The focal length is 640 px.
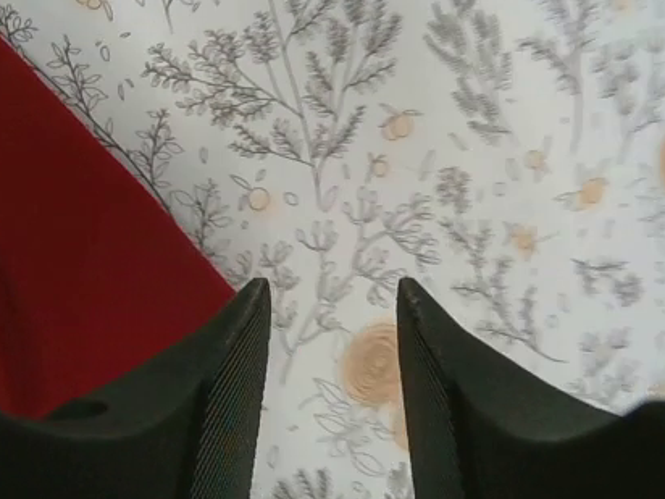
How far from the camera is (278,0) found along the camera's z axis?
0.239 m

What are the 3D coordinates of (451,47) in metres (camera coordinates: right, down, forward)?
(0.052, -0.088, 0.271)

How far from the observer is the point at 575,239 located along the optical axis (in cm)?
32.2

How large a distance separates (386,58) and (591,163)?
126mm

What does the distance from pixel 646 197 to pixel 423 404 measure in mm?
289

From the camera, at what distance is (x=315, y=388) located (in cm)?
28.3

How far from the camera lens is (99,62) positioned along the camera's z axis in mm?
220

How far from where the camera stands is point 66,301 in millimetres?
234

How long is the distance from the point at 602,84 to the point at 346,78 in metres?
0.139

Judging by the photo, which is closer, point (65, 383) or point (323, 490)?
point (65, 383)

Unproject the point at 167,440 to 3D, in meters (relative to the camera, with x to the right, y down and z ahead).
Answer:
(-0.016, 0.018, 0.063)

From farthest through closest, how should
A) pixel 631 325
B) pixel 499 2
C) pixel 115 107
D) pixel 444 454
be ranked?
pixel 631 325, pixel 499 2, pixel 115 107, pixel 444 454

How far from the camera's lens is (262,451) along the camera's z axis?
0.917 ft

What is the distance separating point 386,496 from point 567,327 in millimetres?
126

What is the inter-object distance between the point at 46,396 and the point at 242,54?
0.485ft

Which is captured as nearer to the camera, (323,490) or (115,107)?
(115,107)

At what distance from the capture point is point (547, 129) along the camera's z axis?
11.82 inches

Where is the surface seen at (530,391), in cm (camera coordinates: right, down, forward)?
(2.6, 1.8, 8.3)

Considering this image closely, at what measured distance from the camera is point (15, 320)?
0.228 m

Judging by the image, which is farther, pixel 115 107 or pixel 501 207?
pixel 501 207

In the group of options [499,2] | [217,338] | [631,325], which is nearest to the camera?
[217,338]

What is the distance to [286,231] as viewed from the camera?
0.261m

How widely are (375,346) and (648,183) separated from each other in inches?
6.84
